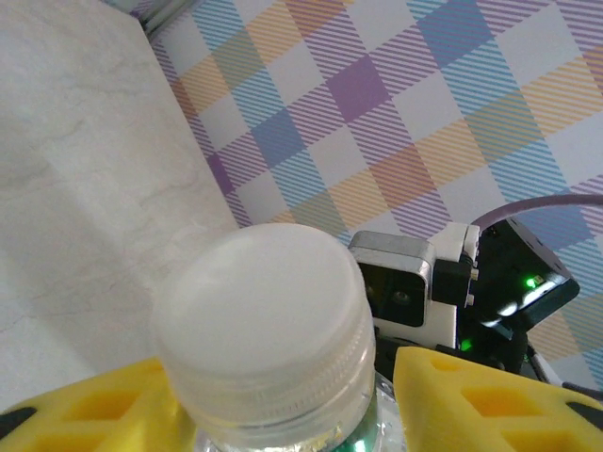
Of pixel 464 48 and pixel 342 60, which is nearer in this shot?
pixel 464 48

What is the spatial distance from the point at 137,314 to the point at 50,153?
0.203m

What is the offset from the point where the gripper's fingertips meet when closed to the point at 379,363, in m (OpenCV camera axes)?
(0.044, 0.039, 0.107)

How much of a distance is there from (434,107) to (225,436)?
652 mm

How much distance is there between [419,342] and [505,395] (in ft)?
0.471

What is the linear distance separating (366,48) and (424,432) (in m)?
0.677

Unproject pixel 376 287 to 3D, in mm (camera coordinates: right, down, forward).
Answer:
(39, 29, 180)

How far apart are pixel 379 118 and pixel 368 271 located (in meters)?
0.537

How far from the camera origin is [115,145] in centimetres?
50.2

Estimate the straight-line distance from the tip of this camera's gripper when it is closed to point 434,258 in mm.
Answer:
104

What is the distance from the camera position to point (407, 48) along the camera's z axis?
619 millimetres

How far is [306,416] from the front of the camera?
0.216 feet

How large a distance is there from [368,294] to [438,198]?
511 millimetres

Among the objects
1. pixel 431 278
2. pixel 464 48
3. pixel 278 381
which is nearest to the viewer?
pixel 278 381

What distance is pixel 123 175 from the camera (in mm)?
491

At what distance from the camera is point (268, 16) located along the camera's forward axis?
688mm

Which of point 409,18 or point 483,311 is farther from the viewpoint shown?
point 409,18

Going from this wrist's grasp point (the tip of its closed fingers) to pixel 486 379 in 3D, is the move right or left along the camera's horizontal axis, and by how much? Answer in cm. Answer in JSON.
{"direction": "right", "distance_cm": 3.6}

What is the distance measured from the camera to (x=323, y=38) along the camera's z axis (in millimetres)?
663

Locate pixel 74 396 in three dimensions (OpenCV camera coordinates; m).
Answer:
(-0.040, 0.031, 0.066)

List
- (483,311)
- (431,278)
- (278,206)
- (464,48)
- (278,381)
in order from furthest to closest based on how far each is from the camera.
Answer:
(278,206) > (464,48) > (483,311) > (431,278) > (278,381)

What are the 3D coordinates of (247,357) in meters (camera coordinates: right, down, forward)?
(-0.008, 0.021, 0.061)

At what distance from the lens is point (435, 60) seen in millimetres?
607

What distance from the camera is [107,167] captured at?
0.473 m

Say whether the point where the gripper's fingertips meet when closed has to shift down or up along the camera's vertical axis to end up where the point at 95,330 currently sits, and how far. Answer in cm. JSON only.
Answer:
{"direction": "down", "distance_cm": 6.9}

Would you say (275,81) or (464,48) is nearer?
(464,48)

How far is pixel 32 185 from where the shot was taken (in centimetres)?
37.4
